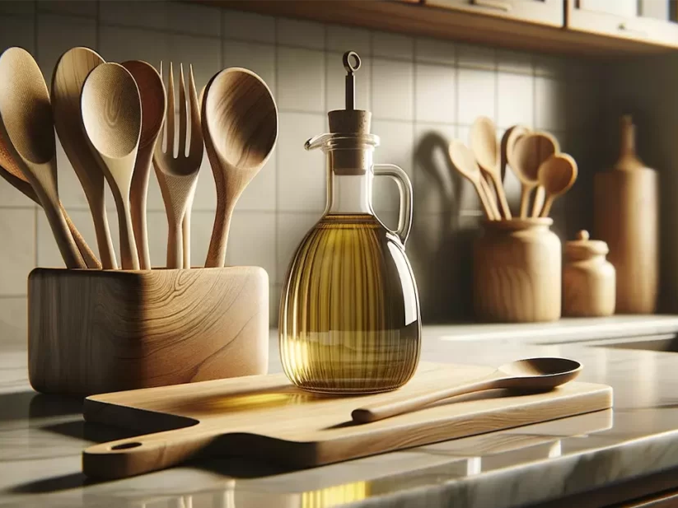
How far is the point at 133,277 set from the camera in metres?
0.77

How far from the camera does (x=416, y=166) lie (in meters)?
1.88

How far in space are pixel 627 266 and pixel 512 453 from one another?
1.54m

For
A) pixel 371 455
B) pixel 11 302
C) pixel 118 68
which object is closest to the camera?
pixel 371 455

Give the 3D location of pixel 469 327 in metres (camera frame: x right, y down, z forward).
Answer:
(0.25, 0.14, 1.71)

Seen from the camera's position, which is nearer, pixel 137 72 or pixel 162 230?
pixel 137 72

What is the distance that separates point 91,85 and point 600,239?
1552 millimetres

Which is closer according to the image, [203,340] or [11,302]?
[203,340]

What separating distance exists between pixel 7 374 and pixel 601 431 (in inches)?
27.6

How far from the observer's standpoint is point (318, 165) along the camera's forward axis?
1.74 metres

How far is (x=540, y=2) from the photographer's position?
5.70 ft

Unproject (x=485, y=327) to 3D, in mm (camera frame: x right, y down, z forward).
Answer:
(286, 143, 1714)

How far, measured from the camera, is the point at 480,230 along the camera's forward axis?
198cm

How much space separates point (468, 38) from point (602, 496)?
56.3 inches

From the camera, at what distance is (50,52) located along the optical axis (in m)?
1.43

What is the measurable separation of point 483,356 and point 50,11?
88 centimetres

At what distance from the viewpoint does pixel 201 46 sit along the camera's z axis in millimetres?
1583

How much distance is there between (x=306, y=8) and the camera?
1620mm

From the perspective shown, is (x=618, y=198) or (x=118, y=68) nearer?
(x=118, y=68)

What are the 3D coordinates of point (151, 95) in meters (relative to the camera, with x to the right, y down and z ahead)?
(-0.18, -0.16, 0.87)

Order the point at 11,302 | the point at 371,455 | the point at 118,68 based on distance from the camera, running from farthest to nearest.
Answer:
the point at 11,302, the point at 118,68, the point at 371,455

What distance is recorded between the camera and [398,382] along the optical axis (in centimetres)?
74

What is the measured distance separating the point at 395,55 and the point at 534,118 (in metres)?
0.44
